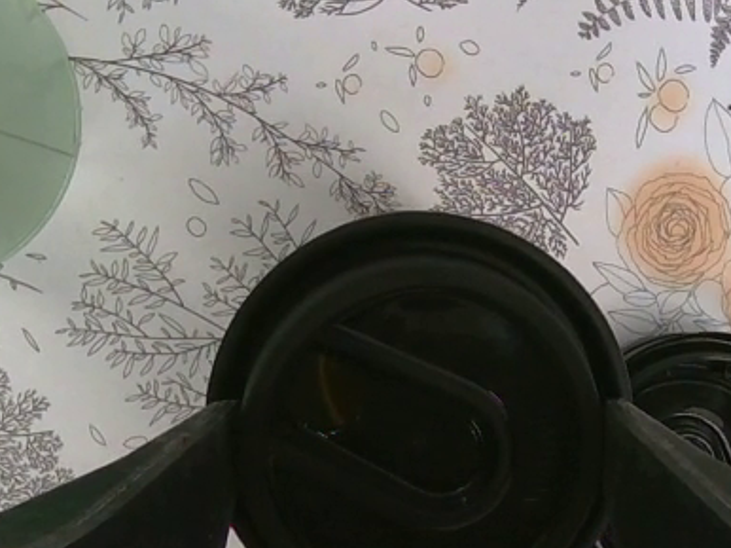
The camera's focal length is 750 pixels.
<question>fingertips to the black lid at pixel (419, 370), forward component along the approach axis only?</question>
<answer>Approximately 0.2 inches.</answer>
